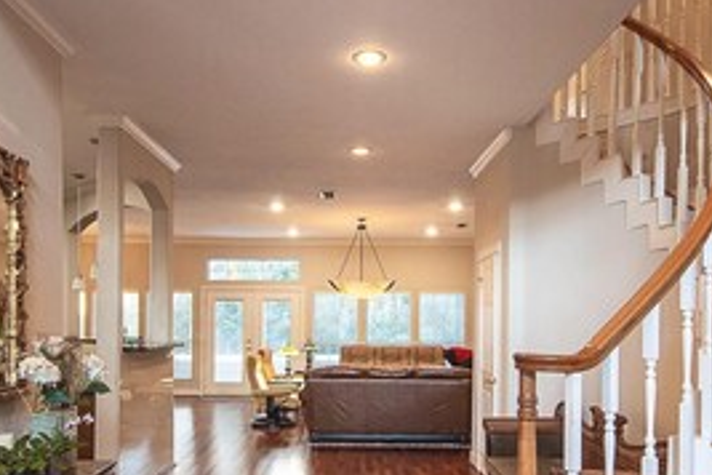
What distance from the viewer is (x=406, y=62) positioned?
12.7ft

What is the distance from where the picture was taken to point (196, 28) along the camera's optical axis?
3426 mm

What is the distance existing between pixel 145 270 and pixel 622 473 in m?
10.6

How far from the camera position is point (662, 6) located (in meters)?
5.14

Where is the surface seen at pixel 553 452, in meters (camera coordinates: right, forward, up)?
(1.19, 4.11, -1.30)

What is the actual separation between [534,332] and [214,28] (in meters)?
3.15

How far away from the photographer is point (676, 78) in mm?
4295

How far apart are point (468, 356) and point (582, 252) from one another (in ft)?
15.2

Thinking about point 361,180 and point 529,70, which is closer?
point 529,70

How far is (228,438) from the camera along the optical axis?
7701 mm

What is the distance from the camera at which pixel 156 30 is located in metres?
3.47

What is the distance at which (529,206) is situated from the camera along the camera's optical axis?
5242 mm

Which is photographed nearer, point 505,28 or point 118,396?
point 505,28

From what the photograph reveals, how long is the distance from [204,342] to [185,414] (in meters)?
2.61

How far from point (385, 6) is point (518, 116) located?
1992mm

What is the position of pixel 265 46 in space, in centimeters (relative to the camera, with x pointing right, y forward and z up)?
(-44, 364, 92)

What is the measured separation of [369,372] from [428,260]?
215 inches

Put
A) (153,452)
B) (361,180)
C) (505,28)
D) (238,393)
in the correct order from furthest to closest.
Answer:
(238,393)
(361,180)
(153,452)
(505,28)

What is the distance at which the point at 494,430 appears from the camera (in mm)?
4320

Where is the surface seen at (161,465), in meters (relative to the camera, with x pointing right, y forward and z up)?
(-1.64, 5.83, -1.95)

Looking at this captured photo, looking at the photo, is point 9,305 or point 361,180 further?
point 361,180

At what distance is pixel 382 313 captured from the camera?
12493mm

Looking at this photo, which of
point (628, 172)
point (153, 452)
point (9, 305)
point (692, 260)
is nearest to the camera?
point (692, 260)
